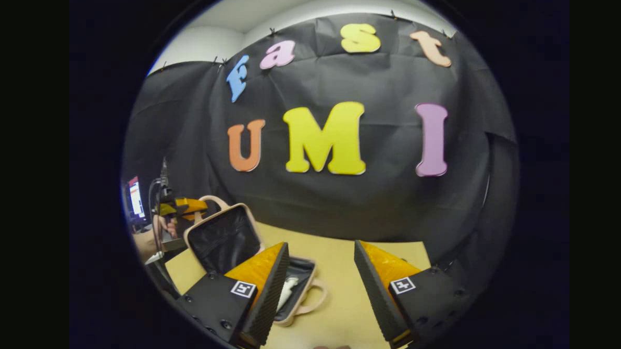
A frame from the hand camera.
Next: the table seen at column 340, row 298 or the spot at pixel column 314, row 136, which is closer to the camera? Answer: the table seen at column 340, row 298
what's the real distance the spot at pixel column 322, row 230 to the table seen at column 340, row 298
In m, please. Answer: 0.439 meters
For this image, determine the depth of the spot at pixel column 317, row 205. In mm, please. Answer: 801 millimeters
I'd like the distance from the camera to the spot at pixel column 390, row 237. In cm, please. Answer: 69.3 centimeters
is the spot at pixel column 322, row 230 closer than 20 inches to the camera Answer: no
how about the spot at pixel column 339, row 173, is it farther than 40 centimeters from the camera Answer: yes
